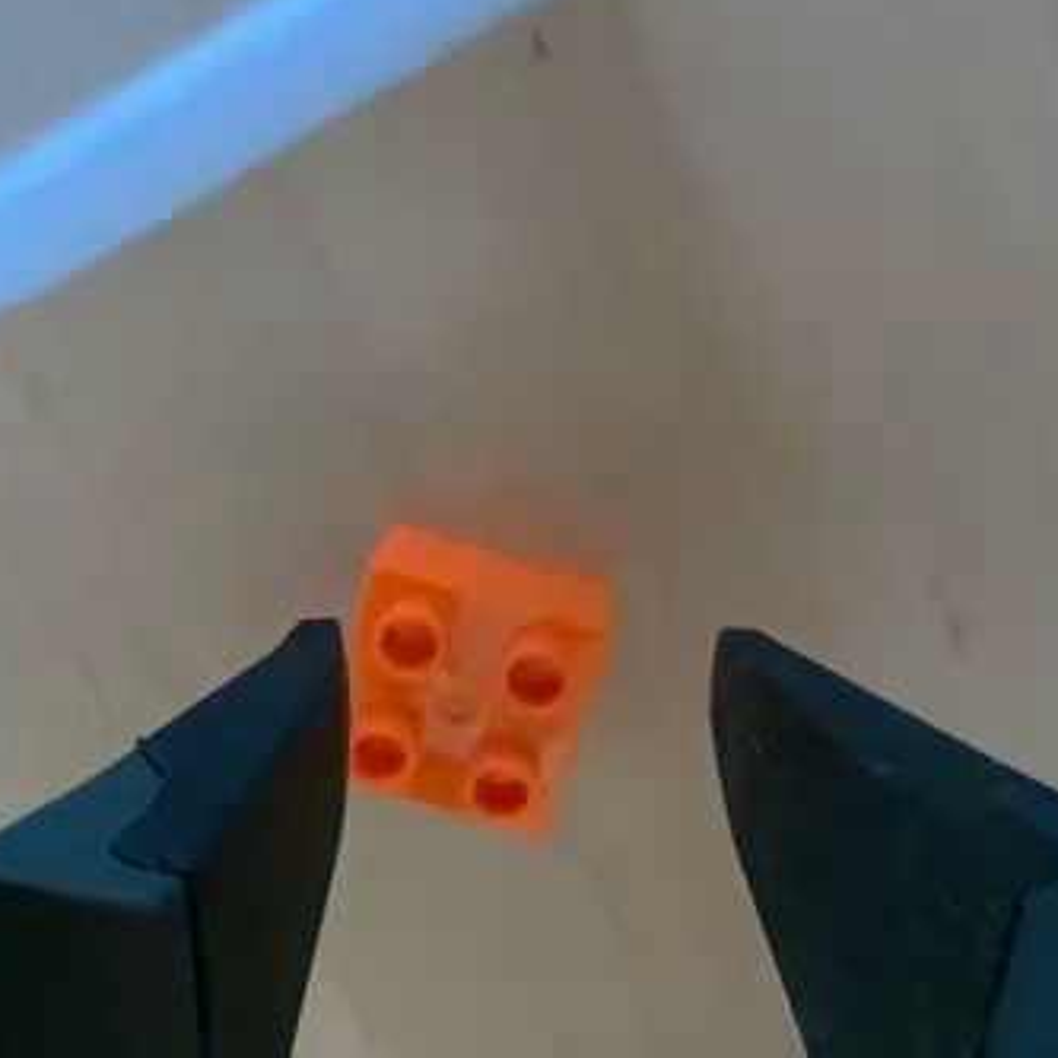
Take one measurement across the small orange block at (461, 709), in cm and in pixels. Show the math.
True size ≈ 3.4 cm
Edges: (438, 805), (501, 549)
Size in the image = √((501 − 438)² + (805 − 549)²) = 264 px
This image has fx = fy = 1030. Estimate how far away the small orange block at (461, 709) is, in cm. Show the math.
Distance = focal length × true size / size in the image = 1030 × 3.4 / 264 = 13.3 cm
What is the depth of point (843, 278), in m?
0.132
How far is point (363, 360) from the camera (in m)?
0.141
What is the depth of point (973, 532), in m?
0.137
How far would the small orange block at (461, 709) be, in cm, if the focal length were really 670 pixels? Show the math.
Distance = focal length × true size / size in the image = 670 × 3.4 / 264 = 8.6 cm
